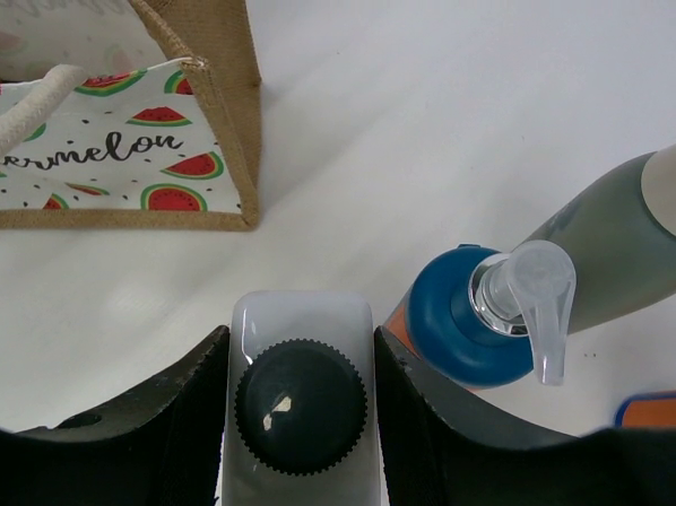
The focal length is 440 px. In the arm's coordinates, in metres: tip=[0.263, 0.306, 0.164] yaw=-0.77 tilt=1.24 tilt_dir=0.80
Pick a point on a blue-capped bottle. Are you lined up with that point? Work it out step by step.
Blue-capped bottle: pixel (484, 313)
Where the gripper would land if lowered vertically: (303, 334)
Error right in the image ≈ 0.059 m
Error up in the image ≈ 0.005 m
Image right, in the arm's axes = (cos(yaw), sin(yaw)) = (cos(-0.77), sin(-0.77)) = (0.718, -0.696)
Image up, in the arm's axes = (-sin(yaw), cos(yaw)) = (0.696, 0.718)
Move = error right × image right + error up × image up = 0.059 × (0.718, -0.696) + 0.005 × (0.696, 0.718) = (0.046, -0.037) m
New position = tip + move = (0.263, 0.306) + (0.046, -0.037) = (0.309, 0.269) m
Distance to move = √(0.046² + (-0.037)²) = 0.059 m
Lined up (within 0.02 m)? 0.059 ≥ 0.02, so no
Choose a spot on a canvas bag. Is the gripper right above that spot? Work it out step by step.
Canvas bag: pixel (207, 134)
Where the gripper would land if lowered vertically: (303, 334)
Error right in the image ≈ -0.052 m
Error up in the image ≈ 0.120 m
Image right, in the arm's axes = (cos(yaw), sin(yaw)) = (cos(-0.77), sin(-0.77)) = (0.718, -0.696)
Image up, in the arm's axes = (-sin(yaw), cos(yaw)) = (0.696, 0.718)
Move = error right × image right + error up × image up = -0.052 × (0.718, -0.696) + 0.120 × (0.696, 0.718) = (0.046, 0.122) m
New position = tip + move = (0.263, 0.306) + (0.046, 0.122) = (0.309, 0.428) m
Distance to move = √(0.046² + 0.122²) = 0.130 m
Lined up (within 0.02 m)? 0.130 ≥ 0.02, so no
